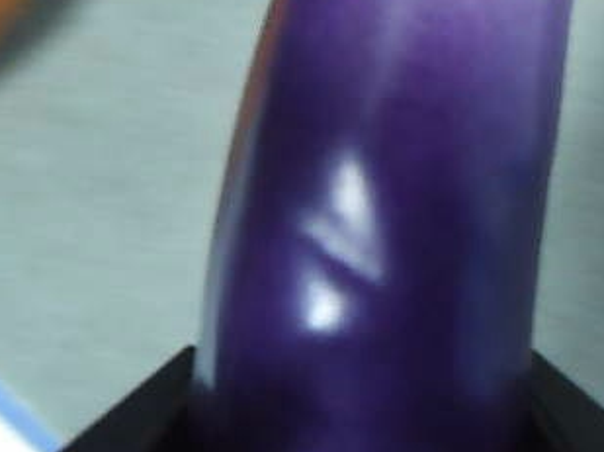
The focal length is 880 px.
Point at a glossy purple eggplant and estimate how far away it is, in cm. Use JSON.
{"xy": [388, 200], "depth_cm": 8.0}
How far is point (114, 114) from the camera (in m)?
0.31
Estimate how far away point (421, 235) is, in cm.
8.0
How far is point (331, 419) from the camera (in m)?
0.08
